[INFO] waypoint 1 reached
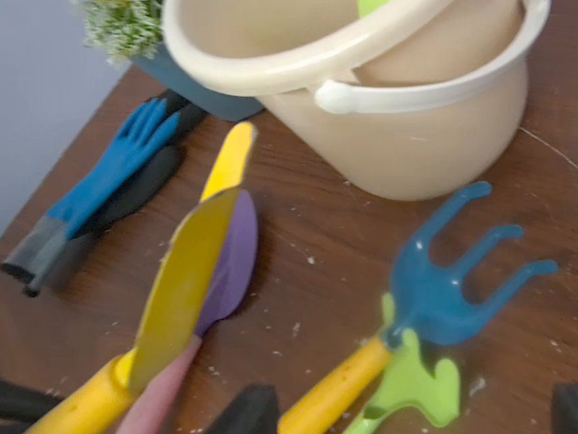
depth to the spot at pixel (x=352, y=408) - 12.2 inches
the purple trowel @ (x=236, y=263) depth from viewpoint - 16.4 inches
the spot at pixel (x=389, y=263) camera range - 13.3 inches
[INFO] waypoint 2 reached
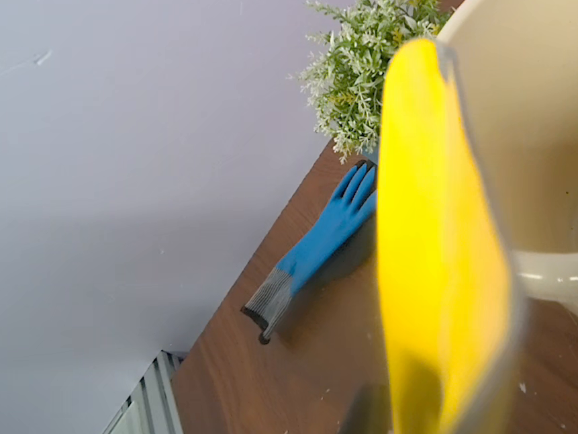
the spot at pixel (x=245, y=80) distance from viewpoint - 25.9 inches
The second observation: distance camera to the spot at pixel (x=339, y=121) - 15.5 inches
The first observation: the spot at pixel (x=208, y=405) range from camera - 14.8 inches
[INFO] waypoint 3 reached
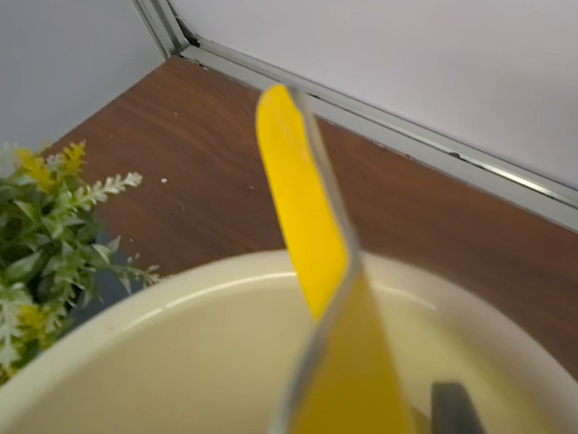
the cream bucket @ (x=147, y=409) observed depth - 7.4 inches
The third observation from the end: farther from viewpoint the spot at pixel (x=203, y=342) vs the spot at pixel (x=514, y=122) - The spot at pixel (x=203, y=342)
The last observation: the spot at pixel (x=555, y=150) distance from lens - 12.6 inches
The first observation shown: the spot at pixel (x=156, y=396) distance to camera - 15.4 inches
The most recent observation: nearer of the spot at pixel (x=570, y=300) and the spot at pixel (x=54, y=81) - The spot at pixel (x=570, y=300)
